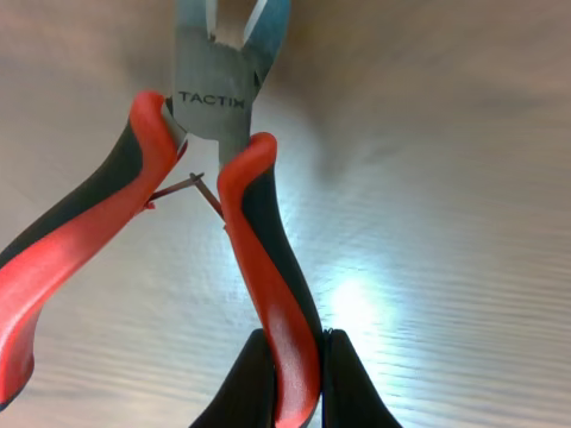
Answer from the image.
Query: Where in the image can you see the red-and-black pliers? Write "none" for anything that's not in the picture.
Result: (259, 227)
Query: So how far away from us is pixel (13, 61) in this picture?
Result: Roughly 6.0 inches
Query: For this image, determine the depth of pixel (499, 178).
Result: Roughly 6.2 inches
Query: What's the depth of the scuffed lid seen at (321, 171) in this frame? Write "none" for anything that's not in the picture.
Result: none
